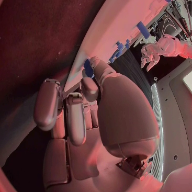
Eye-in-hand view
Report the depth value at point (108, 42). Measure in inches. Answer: 4 in.
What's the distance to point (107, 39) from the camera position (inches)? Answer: 3 in.
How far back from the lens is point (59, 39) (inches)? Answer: 2 in.
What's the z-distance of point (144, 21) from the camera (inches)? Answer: 6 in.
